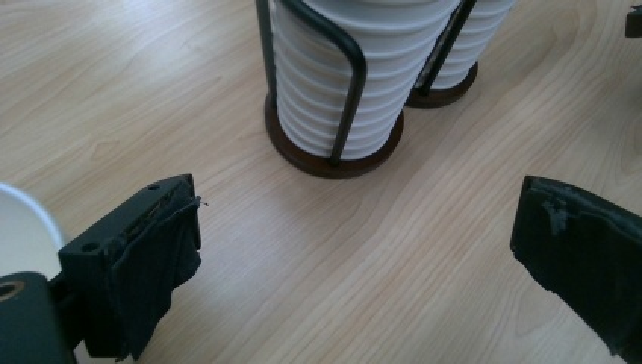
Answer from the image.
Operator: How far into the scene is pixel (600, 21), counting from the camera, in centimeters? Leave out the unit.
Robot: 35.1
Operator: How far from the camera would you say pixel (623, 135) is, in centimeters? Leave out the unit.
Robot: 28.6
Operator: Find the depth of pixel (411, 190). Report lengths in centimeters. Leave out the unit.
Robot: 24.4
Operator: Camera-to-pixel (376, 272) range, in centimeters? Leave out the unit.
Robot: 21.5
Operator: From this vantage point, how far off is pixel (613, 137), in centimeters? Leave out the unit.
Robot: 28.5
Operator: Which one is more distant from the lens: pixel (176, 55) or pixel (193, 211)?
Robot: pixel (176, 55)
